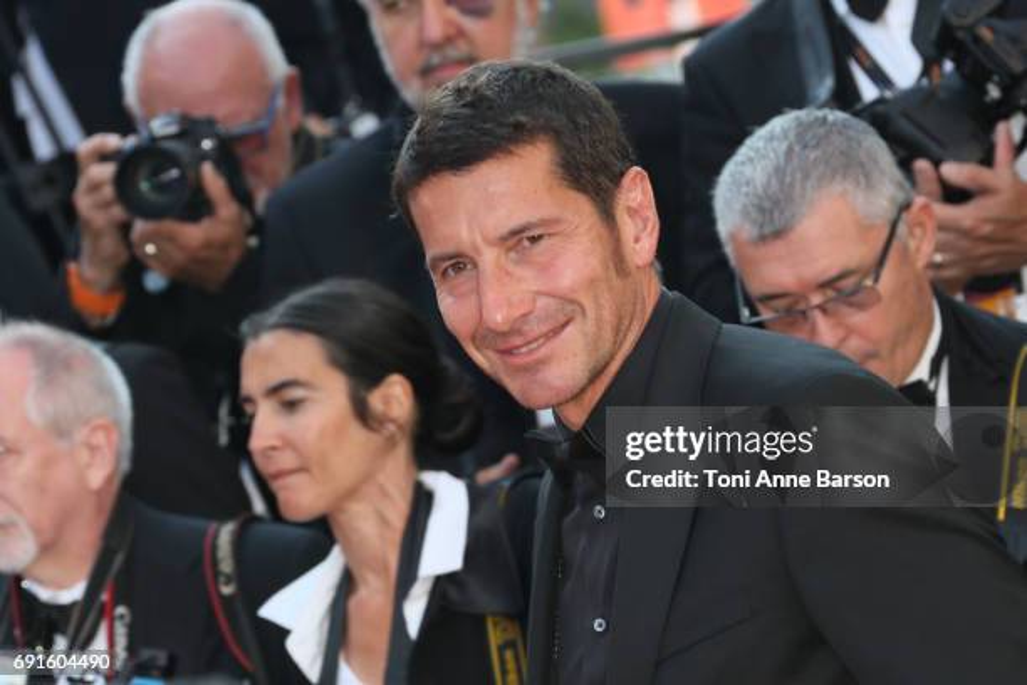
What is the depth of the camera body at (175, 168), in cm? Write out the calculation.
Opposite edges: (113, 183), (247, 183)
Real size: about 30.7 cm
Size in pixels = 247 - 113 = 134 px
Focal length: about 3310 px
Depth = focal length * real size / size in pixels = 3310 * 30.7 / 134 = 758.3 cm
